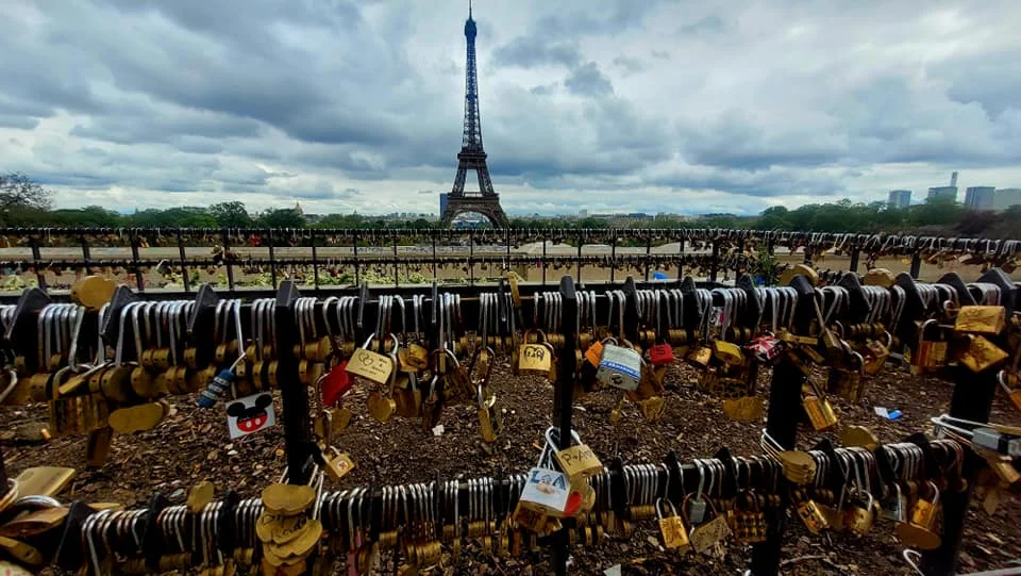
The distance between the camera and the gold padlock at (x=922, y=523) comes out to 66.6 cm.
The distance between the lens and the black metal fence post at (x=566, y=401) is 60.8 cm.
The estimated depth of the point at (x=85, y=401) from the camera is 48.4 cm.
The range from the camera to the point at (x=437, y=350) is 54.5 cm.
